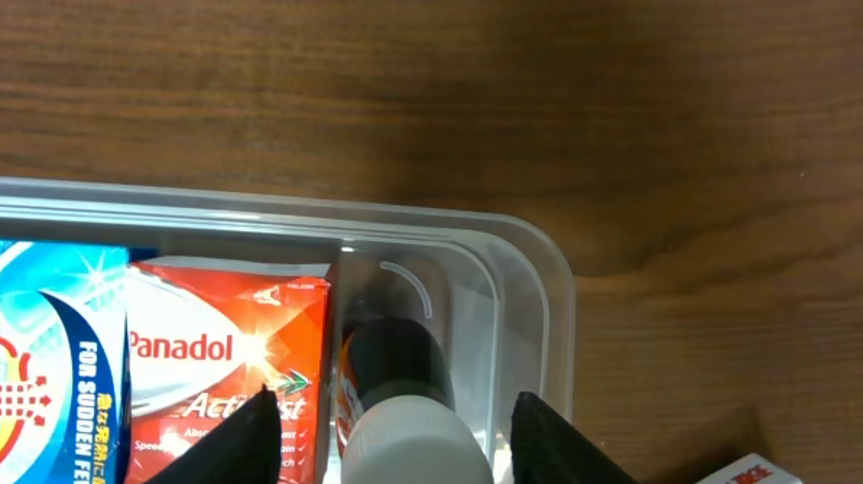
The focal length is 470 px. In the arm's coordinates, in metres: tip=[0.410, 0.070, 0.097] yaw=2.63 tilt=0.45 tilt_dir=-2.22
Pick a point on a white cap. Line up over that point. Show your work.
White cap: at (418, 477)
Where the gripper would land: (395, 430)
Error right in the image ≈ 0.001 m
Error up in the image ≈ 0.002 m
Image right, in the arm's axes = (cos(yaw), sin(yaw)) = (cos(2.63), sin(2.63)) = (-0.872, 0.490)
Image up, in the arm's axes = (-sin(yaw), cos(yaw)) = (-0.490, -0.872)
Move = error right · image right + error up · image up = 0.001 · (-0.872, 0.490) + 0.002 · (-0.490, -0.872) = (-0.002, -0.001) m
Target = tip + move = (0.410, 0.070) + (-0.002, -0.001) = (0.408, 0.069) m
Length of the move = √((-0.002)² + (-0.001)²) = 0.002 m
Already lined up (within 0.02 m)? 0.002 < 0.02, so yes
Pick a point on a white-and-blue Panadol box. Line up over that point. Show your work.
White-and-blue Panadol box: at (32, 318)
Where the gripper would land: (395, 430)
Error right in the image ≈ -0.124 m
Error up in the image ≈ 0.013 m
Image right, in the arm's axes = (cos(yaw), sin(yaw)) = (cos(2.63), sin(2.63)) = (-0.872, 0.490)
Image up, in the arm's axes = (-sin(yaw), cos(yaw)) = (-0.490, -0.872)
Move = error right · image right + error up · image up = -0.124 · (-0.872, 0.490) + 0.013 · (-0.490, -0.872) = (0.102, -0.072) m
Target = tip + move = (0.410, 0.070) + (0.102, -0.072) = (0.512, -0.002) m
Length of the move = √(0.102² + (-0.072)²) = 0.125 m
Already lined up (within 0.02 m)? 0.125 ≥ 0.02, so no
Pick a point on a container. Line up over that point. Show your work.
Container: at (369, 236)
Where the gripper would land: (395, 430)
Error right in the image ≈ -0.006 m
Error up in the image ≈ 0.045 m
Image right, in the arm's axes = (cos(yaw), sin(yaw)) = (cos(2.63), sin(2.63)) = (-0.872, 0.490)
Image up, in the arm's axes = (-sin(yaw), cos(yaw)) = (-0.490, -0.872)
Move = error right · image right + error up · image up = -0.006 · (-0.872, 0.490) + 0.045 · (-0.490, -0.872) = (-0.017, -0.042) m
Target = tip + move = (0.410, 0.070) + (-0.017, -0.042) = (0.393, 0.028) m
Length of the move = √((-0.017)² + (-0.042)²) = 0.045 m
Already lined up (within 0.02 m)? 0.045 ≥ 0.02, so no
